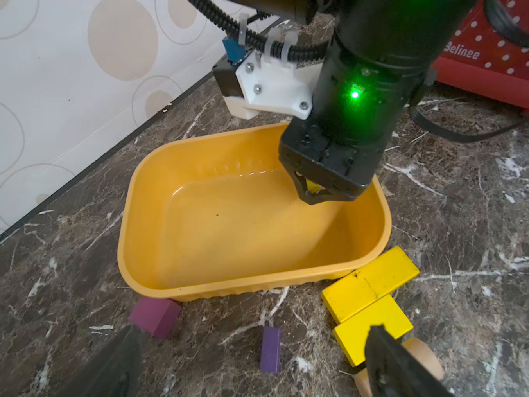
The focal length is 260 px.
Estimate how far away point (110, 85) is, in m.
0.398
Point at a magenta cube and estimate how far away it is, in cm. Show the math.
Position in the image: (155, 313)
Endpoints: (136, 304), (173, 323)
Size in pixels = √((173 − 136)² + (323 − 304)²) = 42 px
Real size ≈ 3.9 cm
Distance from the camera = focal length × real size ÷ size in pixels = 260 × 3.9 ÷ 42 = 24.1 cm
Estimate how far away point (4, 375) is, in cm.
25.3
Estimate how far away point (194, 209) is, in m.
0.323
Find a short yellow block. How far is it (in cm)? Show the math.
Position in the image: (379, 277)
Endpoints: (328, 309), (409, 258)
Size in pixels = √((409 − 328)² + (309 − 258)²) = 96 px
Real size ≈ 9.2 cm
Distance from the camera = focal length × real size ÷ size in pixels = 260 × 9.2 ÷ 96 = 24.9 cm
